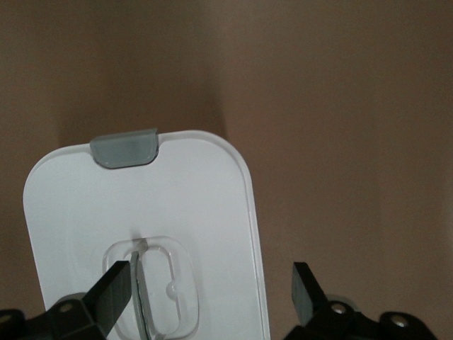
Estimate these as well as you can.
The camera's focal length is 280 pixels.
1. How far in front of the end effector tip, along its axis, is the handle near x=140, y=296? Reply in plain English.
The axial distance from the jaws to the handle near x=140, y=296 is 109 mm.
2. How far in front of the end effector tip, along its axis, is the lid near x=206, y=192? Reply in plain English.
The axial distance from the jaws to the lid near x=206, y=192 is 113 mm.
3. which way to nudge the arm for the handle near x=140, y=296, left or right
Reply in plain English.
Relative to the end effector, the handle near x=140, y=296 falls on the left.
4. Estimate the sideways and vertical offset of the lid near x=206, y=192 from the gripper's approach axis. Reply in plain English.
To line the gripper up with the lid near x=206, y=192 in its own frame, it should move 12 mm left and 33 mm up.
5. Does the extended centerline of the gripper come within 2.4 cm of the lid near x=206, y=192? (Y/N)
N.
